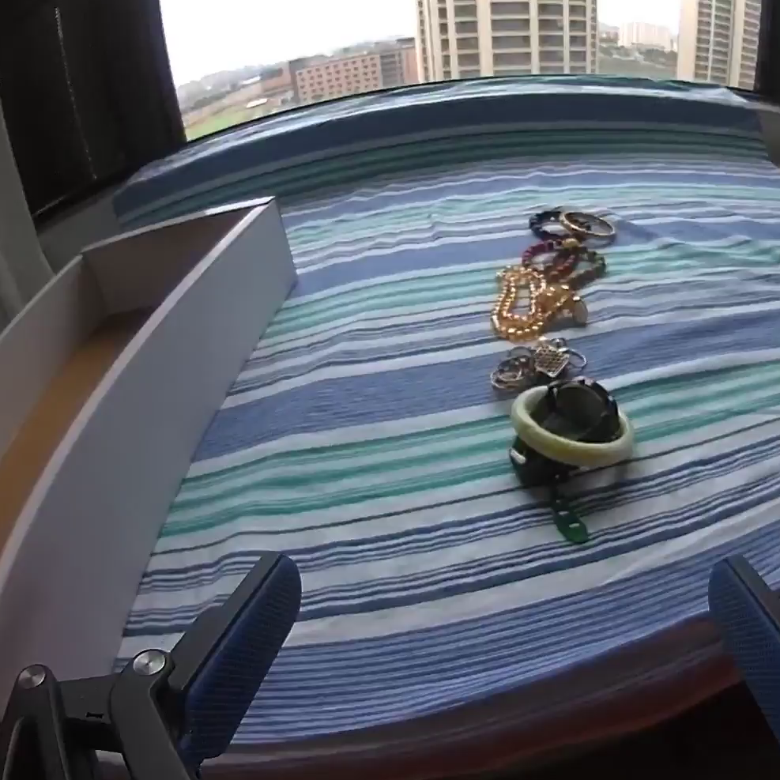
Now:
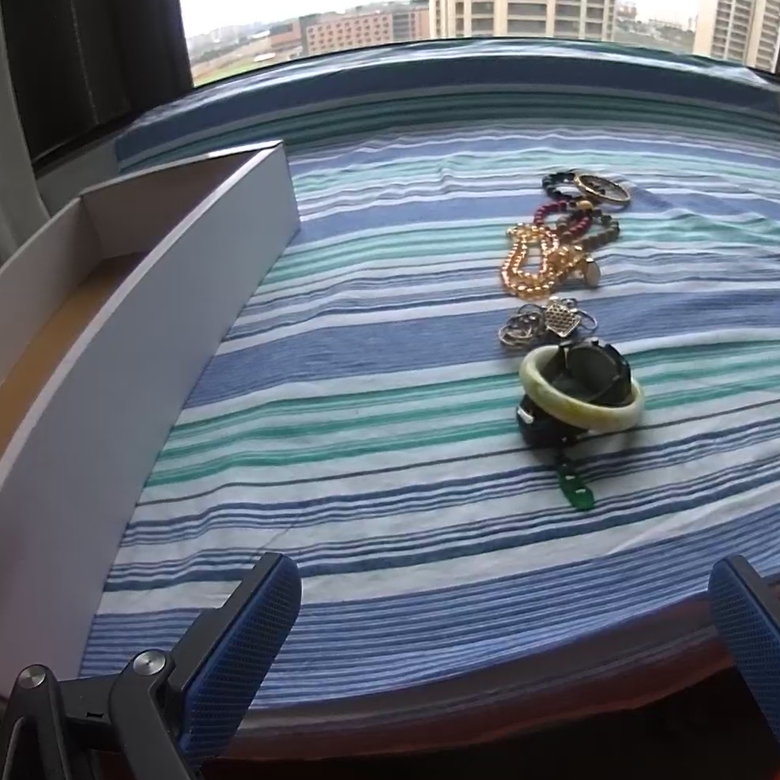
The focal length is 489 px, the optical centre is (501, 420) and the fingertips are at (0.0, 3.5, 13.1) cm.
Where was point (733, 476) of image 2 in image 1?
[725, 500]
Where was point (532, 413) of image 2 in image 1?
[524, 454]
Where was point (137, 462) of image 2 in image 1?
[151, 513]
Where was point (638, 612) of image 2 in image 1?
[635, 637]
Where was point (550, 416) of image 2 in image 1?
[542, 456]
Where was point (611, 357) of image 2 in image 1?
[598, 394]
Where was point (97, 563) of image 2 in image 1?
[116, 609]
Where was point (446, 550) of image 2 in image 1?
[447, 588]
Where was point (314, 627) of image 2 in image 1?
[325, 665]
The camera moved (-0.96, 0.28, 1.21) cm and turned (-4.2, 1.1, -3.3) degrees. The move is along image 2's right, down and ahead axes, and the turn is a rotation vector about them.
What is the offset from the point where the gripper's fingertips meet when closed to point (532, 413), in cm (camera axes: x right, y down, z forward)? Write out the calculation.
Match in image 1: (524, 454)
Lens distortion: small
Corrected for the turn = (524, 454) rotated by (4.2, -1.1, 3.3) degrees = (514, 419)
Shift in x = 514 - 532 = -18 px
Pixels from centre = 514 - 501 = 13 px
Depth = (focal length * move right - pixels from centre * move ahead) / shift = (489 * (-0.96) - 13 * 1.21) / (-18) = (-469.44 - 15.73) / (-18) = -485.17 / (-18) = 27.0 cm
Right of the camera = (x - centre x) * depth / focal length = (532 - 501) * 27.0 / 489 = 1.7 cm
Down from the camera = (y - centre y) * depth / focal length = (413 - 420) * 27.0 / 489 = -0.4 cm
Offset = (right, down, depth) - fingertips = (1.7, -0.4, 27.0) - (0.0, 3.5, 13.1) = (1.7, -3.9, 13.9) cm
Between the fingers? no
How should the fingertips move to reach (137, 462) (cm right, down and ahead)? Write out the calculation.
Match in image 1: (151, 513)
Lens distortion: too large to triangulate
Depth: about 24.7 cm
Right of the camera: about -23.1 cm
Down from the camera: about 2.7 cm
Offset = (right, down, depth) - fingertips = (-23.1, 2.7, 24.7) - (0.0, 3.5, 13.1) = (-23.1, -0.8, 11.6) cm
Between the fingers? no
